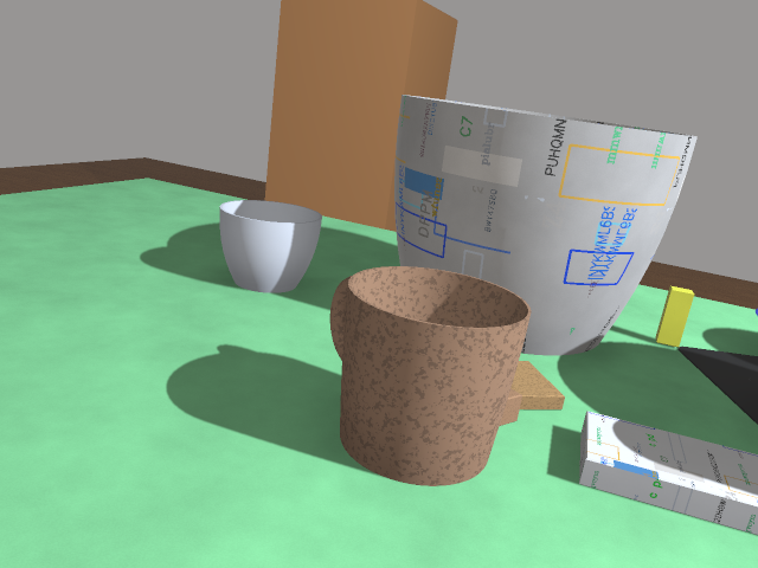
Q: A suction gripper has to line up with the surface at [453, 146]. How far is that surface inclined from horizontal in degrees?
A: 87
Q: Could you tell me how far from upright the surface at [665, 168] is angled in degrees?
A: 2
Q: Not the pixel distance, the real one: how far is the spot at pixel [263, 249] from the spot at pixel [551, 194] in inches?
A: 9.7
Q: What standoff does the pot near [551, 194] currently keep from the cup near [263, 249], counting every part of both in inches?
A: 2.7
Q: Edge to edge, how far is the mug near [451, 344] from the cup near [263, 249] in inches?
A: 6.0
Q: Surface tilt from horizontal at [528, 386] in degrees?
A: 0
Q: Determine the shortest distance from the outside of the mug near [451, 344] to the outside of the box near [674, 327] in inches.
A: 10.8
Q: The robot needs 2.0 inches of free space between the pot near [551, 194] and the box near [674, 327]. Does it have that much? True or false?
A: False
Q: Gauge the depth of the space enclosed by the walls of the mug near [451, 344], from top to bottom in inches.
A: 3.4
